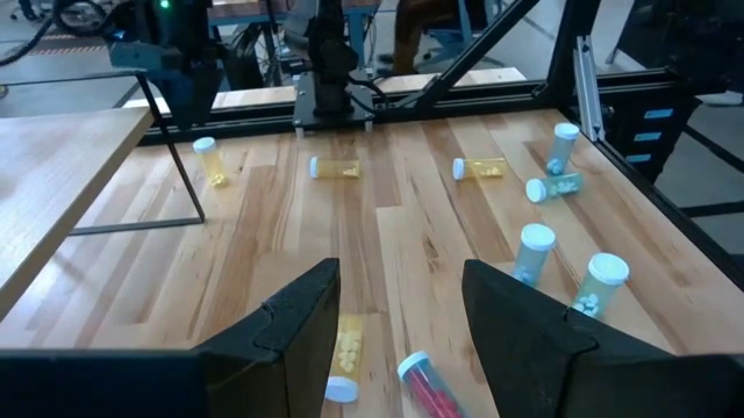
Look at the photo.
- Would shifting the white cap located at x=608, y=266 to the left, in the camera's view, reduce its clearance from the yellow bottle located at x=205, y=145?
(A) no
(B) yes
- B
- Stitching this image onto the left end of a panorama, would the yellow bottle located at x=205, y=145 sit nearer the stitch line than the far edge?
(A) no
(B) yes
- A
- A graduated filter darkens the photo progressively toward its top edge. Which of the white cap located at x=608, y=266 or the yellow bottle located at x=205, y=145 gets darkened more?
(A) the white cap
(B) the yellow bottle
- B
